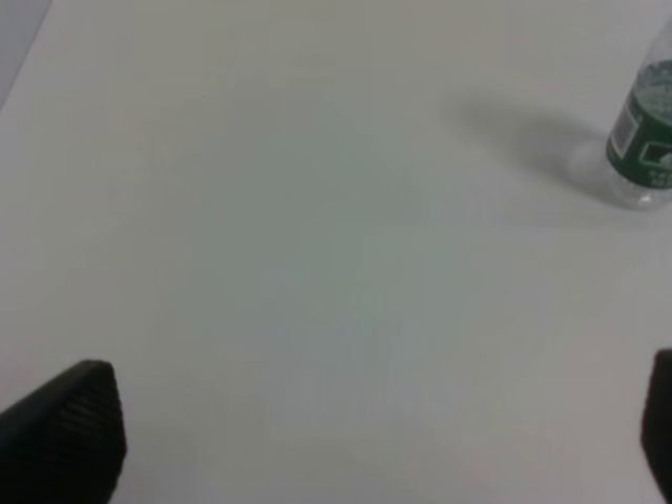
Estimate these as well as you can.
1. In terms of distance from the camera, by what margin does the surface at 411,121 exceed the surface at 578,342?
9.7 cm
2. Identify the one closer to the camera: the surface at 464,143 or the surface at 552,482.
The surface at 552,482
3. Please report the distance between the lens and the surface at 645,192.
37.8 cm
